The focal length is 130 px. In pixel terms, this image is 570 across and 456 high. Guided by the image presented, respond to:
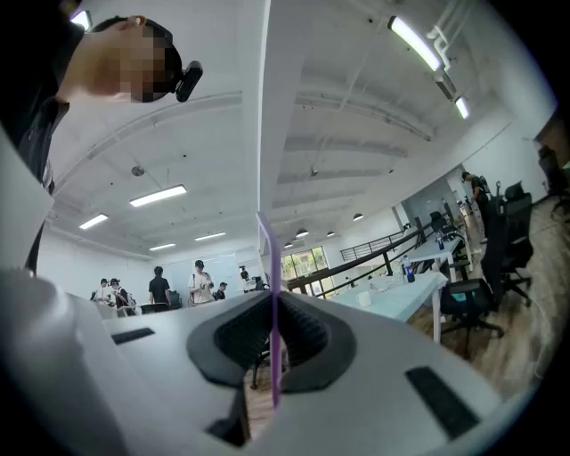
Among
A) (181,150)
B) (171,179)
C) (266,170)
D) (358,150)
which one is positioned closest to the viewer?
(266,170)

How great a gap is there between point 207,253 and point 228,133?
4874mm

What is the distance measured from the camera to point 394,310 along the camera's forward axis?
1.942 ft

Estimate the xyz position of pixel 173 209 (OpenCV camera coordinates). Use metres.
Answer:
(-3.370, -0.574, 3.607)

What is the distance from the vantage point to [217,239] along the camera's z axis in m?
5.612

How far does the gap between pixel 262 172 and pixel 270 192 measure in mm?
467

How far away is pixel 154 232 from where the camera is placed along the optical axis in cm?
425.4

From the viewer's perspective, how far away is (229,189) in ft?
11.963

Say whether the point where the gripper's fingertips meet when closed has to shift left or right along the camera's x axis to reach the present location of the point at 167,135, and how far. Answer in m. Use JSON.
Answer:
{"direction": "left", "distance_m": 1.876}

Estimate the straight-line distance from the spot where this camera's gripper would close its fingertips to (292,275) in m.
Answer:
8.022

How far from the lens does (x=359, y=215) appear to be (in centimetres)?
560.7

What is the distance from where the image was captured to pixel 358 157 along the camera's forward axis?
144.16 inches

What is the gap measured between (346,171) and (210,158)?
14.431 feet

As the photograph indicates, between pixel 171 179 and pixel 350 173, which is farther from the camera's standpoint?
pixel 350 173

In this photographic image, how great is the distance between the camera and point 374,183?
5.402 m

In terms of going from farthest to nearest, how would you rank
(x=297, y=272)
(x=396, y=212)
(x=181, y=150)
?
(x=297, y=272), (x=396, y=212), (x=181, y=150)

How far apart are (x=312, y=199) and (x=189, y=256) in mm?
5857

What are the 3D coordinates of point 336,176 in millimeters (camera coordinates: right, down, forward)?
(1959, -1770, 4298)

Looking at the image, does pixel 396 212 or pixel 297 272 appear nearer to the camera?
pixel 396 212

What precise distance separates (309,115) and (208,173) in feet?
8.181

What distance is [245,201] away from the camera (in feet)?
14.901

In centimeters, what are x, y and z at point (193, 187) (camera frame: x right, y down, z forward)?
(-223.2, -105.1, 308.6)

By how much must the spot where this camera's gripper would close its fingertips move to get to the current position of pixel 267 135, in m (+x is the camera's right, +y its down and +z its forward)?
(-0.084, -0.755, 0.802)

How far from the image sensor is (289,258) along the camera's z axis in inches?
307.58

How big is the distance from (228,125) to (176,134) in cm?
90.9

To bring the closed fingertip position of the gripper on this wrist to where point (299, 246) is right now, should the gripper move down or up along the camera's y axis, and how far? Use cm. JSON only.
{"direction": "down", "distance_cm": 105.2}

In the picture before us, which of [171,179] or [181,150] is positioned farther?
[171,179]
